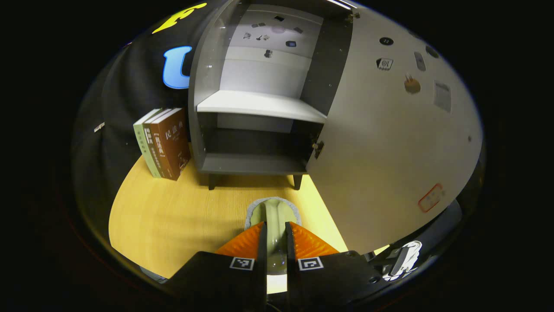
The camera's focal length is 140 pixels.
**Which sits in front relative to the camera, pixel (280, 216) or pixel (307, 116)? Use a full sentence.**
Comparing pixel (280, 216) and pixel (307, 116), the smaller distance from the camera belongs to pixel (280, 216).

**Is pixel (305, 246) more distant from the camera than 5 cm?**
yes

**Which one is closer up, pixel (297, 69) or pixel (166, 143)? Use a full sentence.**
Comparing pixel (297, 69) and pixel (166, 143), the smaller distance from the camera belongs to pixel (166, 143).

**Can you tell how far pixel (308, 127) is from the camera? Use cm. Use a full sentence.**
From the lens, pixel (308, 127) is about 47.1 cm away.

